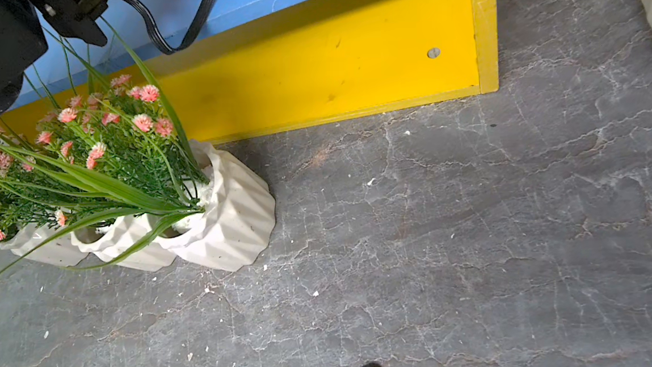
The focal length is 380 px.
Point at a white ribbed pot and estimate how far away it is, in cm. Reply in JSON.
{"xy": [223, 242], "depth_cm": 29.7}
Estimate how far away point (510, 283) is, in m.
0.242
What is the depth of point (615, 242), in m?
0.224
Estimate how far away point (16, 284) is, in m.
0.515
